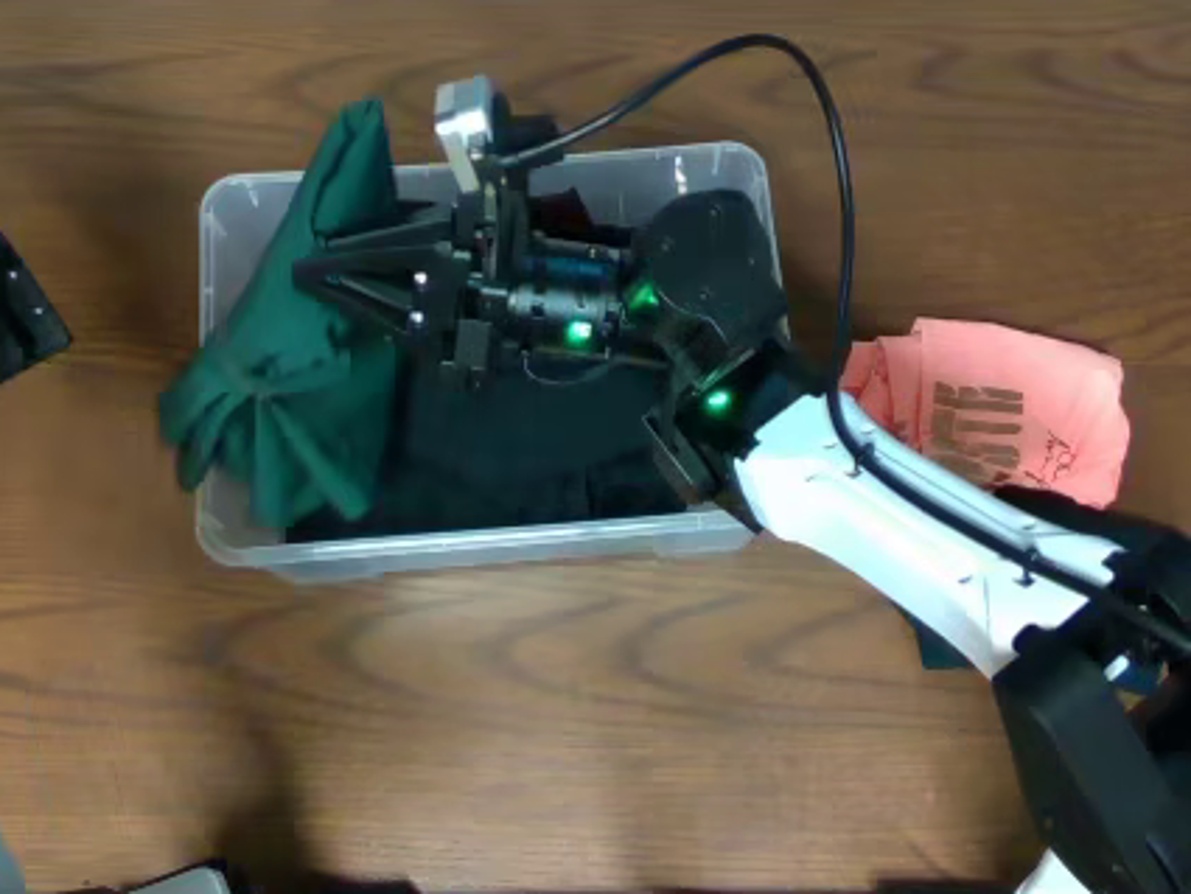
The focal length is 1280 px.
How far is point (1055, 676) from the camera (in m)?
0.443
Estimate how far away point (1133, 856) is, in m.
0.448
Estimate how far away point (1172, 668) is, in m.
0.511
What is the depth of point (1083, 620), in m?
0.463
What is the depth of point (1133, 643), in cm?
49.0
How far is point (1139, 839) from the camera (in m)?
0.449
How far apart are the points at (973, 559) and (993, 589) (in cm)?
1.8
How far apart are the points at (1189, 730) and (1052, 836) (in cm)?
6.8
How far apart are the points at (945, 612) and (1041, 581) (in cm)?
4.7
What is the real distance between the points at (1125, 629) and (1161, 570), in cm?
3.5
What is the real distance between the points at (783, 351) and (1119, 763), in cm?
25.7
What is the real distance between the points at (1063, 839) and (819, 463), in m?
0.180
